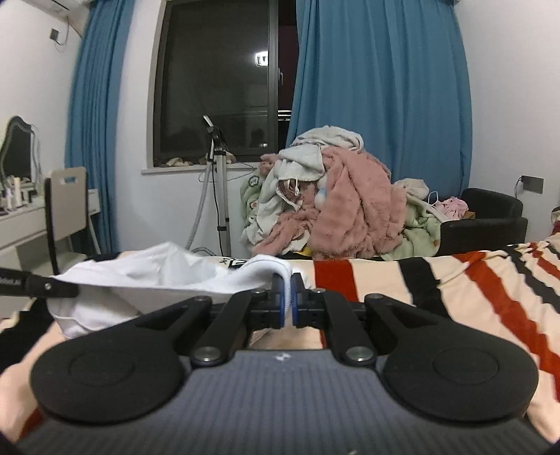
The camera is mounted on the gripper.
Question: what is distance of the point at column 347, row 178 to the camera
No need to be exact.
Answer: About 112 centimetres

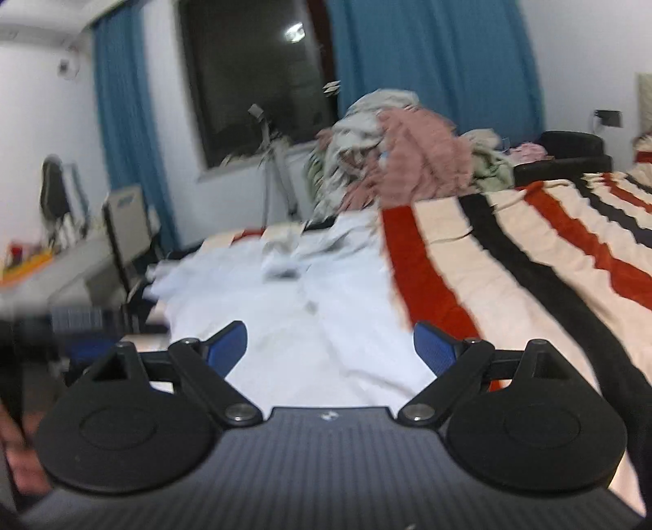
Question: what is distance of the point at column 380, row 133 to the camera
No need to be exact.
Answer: About 128 centimetres

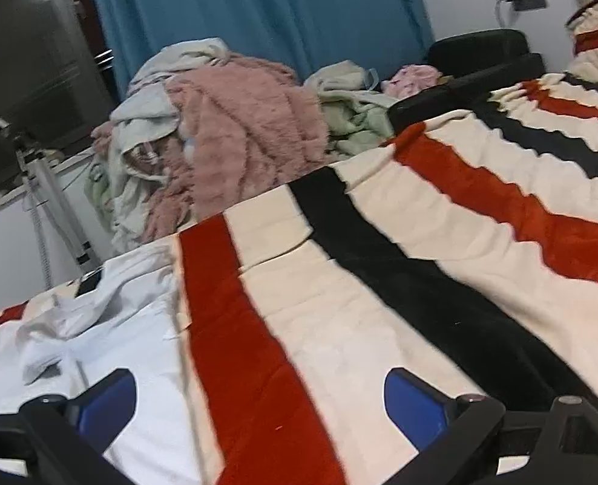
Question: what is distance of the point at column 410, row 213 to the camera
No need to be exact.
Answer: About 61 centimetres

